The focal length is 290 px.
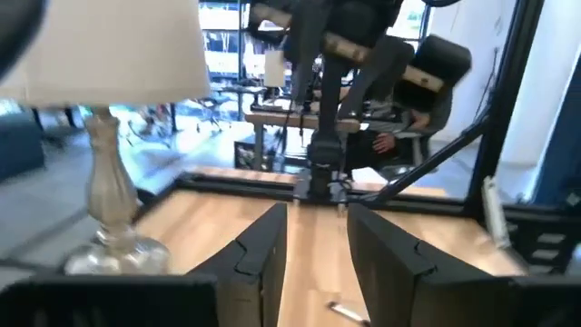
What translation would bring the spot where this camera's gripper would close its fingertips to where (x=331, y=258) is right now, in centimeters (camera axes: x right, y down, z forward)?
(5.9, 14.3, 40.9)

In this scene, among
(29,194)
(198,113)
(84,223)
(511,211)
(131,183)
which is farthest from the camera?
(198,113)

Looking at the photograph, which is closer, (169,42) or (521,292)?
(521,292)

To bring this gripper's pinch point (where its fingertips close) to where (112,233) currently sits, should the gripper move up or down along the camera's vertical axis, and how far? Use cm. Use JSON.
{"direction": "down", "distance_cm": 7.1}

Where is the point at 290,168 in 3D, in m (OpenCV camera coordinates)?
(-0.016, 0.019, 3.112)

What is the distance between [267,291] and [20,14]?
0.277m

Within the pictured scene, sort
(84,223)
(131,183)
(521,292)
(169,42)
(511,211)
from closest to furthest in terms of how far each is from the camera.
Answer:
(521,292) < (169,42) < (131,183) < (511,211) < (84,223)

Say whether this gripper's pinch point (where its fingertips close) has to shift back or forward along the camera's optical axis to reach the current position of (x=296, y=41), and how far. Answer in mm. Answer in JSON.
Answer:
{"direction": "forward", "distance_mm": 107}

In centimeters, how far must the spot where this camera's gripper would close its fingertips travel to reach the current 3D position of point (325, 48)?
16.8

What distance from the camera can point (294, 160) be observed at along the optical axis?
126.52 inches

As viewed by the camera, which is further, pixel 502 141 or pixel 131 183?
pixel 502 141

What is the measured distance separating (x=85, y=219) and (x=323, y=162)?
7.736ft

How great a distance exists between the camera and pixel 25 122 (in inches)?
117.15

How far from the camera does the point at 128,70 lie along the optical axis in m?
0.261

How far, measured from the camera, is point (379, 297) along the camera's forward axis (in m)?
0.078

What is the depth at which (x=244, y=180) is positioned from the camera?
807 millimetres

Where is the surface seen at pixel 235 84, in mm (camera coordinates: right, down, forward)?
(-832, -1209, 4301)

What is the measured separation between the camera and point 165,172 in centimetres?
321.3

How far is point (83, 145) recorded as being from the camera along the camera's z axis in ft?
13.281

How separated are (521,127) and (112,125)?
4.185m

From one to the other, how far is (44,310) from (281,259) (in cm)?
5.8

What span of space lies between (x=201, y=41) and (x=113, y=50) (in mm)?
107

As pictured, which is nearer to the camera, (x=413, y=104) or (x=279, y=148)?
(x=413, y=104)

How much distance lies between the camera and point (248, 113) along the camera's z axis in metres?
2.000

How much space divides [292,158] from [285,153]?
0.450 feet

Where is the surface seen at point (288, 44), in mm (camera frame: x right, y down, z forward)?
(-3, -94, 228)

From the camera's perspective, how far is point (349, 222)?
0.102 metres
